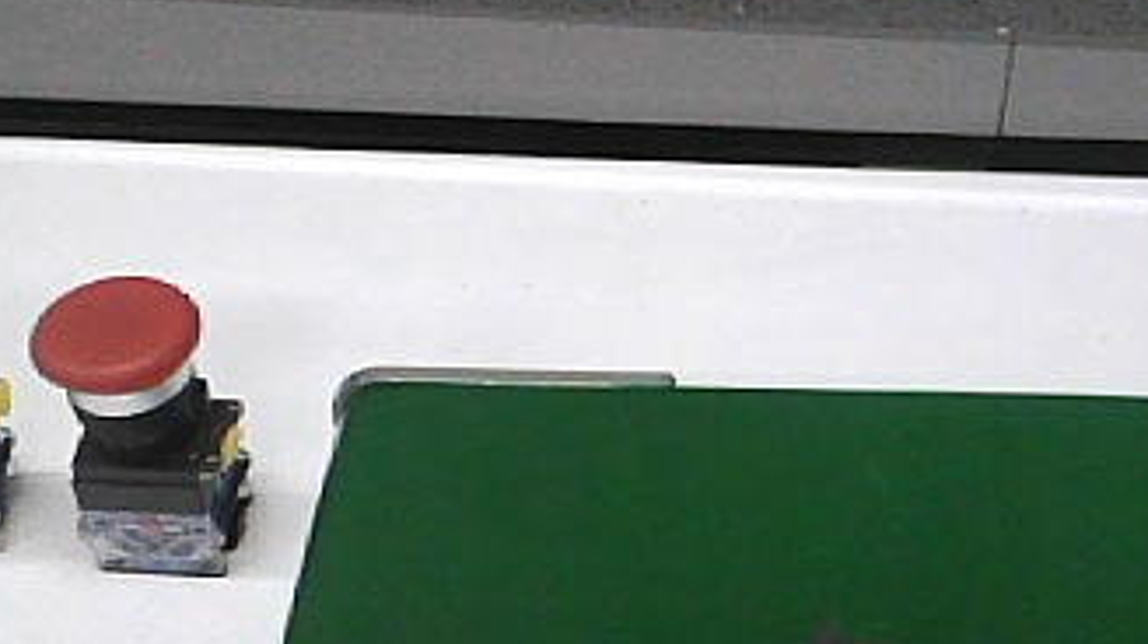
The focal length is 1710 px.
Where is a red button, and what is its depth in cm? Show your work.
Location: (117, 330)
Edges: (33, 336), (197, 336)
Size in pixels = 197 - 33 = 164 px
Real size ≈ 3.7 cm
Distance from the camera = focal length * real size / size in pixels = 1710 * 3.7 / 164 = 38.6 cm
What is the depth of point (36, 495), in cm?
46.7
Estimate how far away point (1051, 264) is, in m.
0.553
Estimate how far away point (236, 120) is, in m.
0.584
